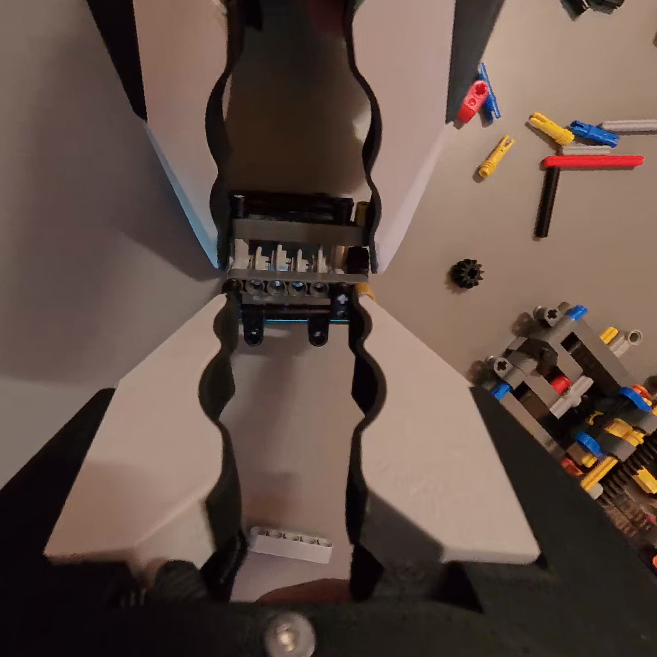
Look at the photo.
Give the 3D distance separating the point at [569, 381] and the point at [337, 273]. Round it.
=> It's about 12 cm.
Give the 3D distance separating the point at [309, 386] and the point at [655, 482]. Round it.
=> It's about 18 cm.
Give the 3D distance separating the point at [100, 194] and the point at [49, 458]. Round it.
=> It's about 14 cm.
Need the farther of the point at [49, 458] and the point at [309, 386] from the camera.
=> My answer is the point at [309, 386].
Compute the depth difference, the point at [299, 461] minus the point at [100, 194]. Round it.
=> 3 cm, approximately.
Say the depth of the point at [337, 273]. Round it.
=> Roughly 17 cm from the viewpoint.
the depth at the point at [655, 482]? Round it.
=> Roughly 22 cm from the viewpoint.
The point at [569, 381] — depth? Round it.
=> It's 21 cm away.
